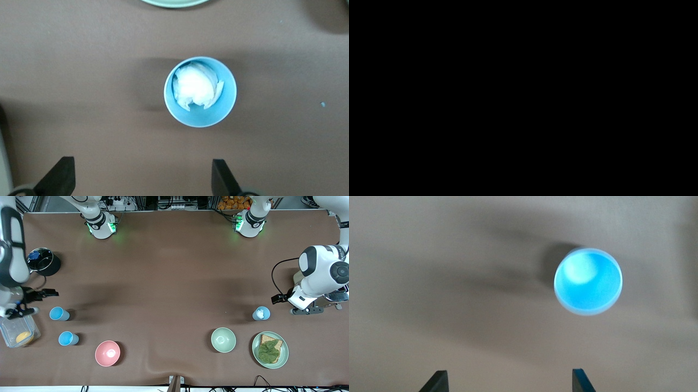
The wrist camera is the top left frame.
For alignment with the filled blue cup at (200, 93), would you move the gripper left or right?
The answer is right.
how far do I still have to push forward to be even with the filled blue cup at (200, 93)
0.126 meters.
